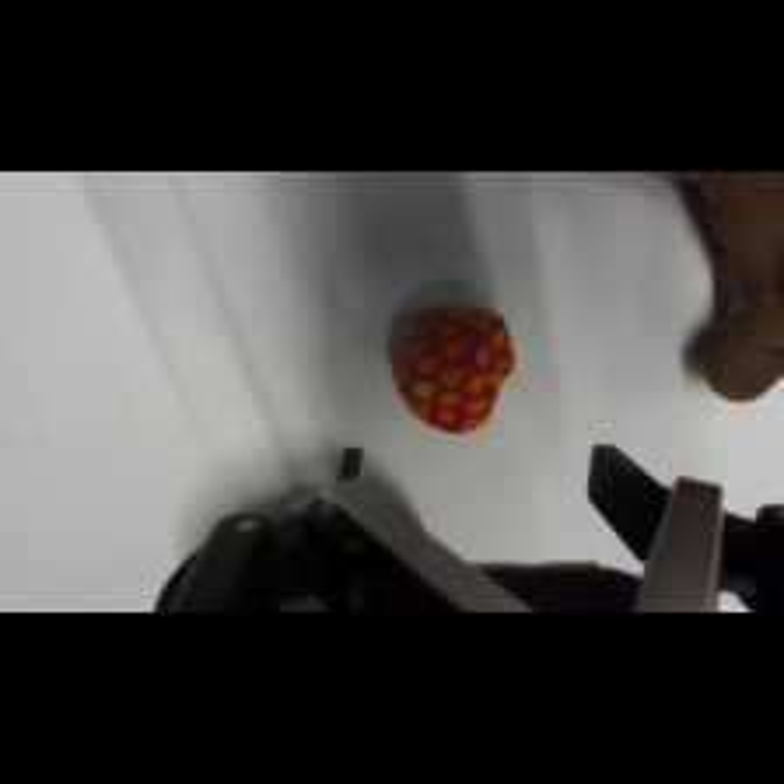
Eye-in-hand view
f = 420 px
### If the plush toy tows the ball behind it, which way is the pair heading in the image, left or right?
right

### Split the photo with one vertical cut so the ball and the plush toy land in different parts: is the plush toy in the right or left part?
right

